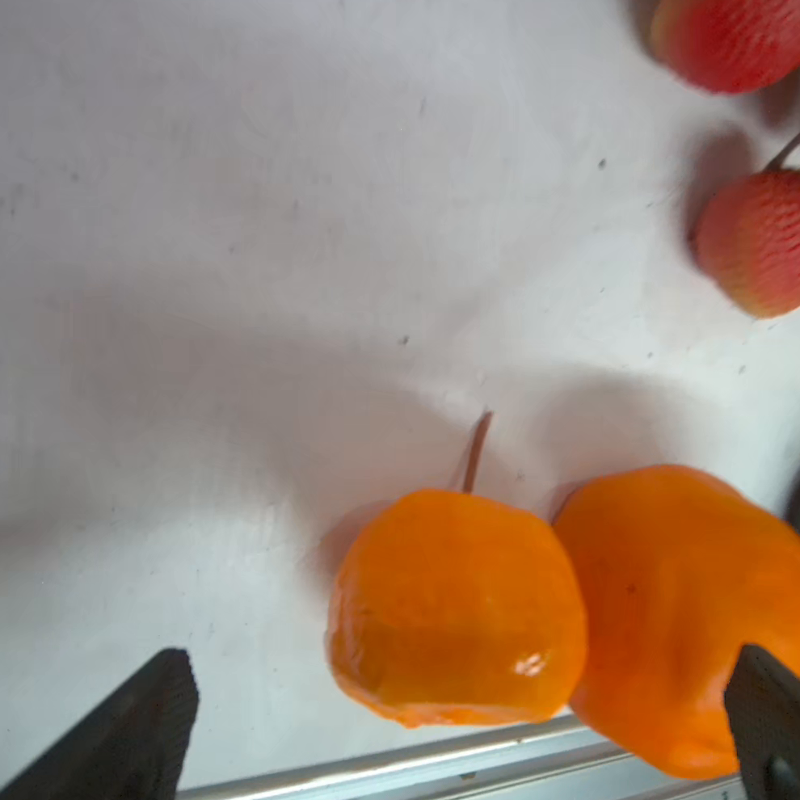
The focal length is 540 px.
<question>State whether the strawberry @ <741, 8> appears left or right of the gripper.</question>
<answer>right</answer>
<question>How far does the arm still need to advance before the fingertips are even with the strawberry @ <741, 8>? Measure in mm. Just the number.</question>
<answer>76</answer>
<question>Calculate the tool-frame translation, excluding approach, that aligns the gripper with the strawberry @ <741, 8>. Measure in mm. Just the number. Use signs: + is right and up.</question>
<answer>[64, 101]</answer>
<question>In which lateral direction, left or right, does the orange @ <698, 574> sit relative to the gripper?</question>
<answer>right</answer>
